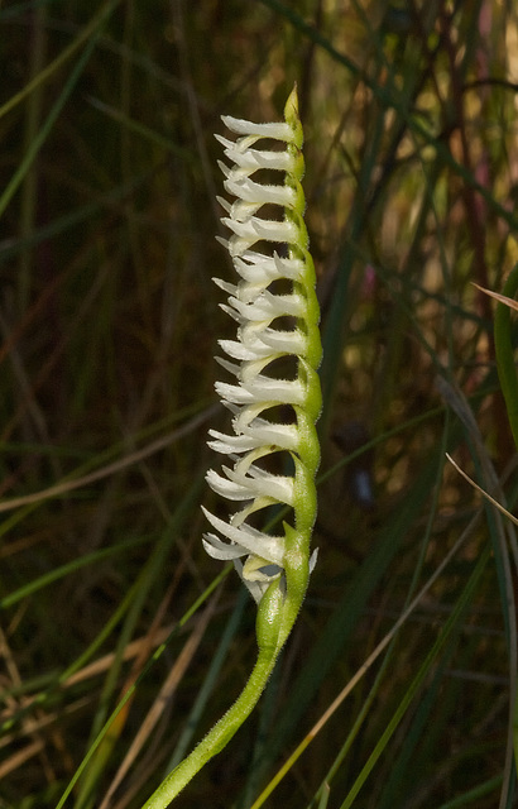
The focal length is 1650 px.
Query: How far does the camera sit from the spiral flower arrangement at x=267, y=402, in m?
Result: 0.226
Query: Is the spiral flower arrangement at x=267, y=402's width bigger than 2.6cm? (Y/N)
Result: N.
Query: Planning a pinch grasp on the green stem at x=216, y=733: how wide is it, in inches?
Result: 0.1
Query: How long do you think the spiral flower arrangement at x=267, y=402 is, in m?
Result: 0.098
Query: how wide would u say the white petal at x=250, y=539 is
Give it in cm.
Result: 0.3
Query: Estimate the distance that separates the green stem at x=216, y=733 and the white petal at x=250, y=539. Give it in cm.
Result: 2.7
